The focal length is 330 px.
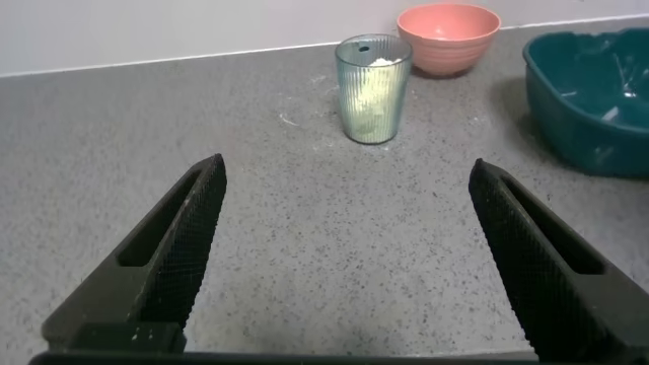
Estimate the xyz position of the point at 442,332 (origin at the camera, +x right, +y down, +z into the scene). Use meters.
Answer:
(0.096, 0.116, 0.251)

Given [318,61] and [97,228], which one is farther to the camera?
[318,61]

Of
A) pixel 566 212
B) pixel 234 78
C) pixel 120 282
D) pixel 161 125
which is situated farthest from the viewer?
pixel 234 78

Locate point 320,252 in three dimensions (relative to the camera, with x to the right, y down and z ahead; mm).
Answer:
(3, 68, 310)

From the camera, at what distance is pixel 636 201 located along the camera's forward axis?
321 millimetres

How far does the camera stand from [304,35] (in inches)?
24.94

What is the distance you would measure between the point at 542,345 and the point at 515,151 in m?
0.362

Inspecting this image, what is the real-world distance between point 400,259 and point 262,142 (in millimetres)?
238

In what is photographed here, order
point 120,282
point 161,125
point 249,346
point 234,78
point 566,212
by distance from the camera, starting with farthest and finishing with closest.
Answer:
1. point 234,78
2. point 161,125
3. point 566,212
4. point 249,346
5. point 120,282

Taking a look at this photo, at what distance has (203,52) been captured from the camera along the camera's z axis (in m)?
0.650

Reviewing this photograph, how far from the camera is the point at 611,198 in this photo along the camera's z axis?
0.326m

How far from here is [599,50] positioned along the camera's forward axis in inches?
16.16

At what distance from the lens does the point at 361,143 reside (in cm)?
41.8

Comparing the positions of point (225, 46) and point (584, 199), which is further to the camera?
point (225, 46)

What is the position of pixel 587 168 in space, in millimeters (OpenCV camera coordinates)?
(286, -13, 343)

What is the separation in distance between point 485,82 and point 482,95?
39 millimetres

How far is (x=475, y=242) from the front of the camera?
304 mm

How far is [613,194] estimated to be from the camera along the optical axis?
1.082ft

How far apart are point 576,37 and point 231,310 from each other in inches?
20.02

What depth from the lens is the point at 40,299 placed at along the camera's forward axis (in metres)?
0.299

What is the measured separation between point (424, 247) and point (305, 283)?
11.4cm

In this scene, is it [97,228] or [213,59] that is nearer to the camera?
[97,228]

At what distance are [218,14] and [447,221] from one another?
1.804ft
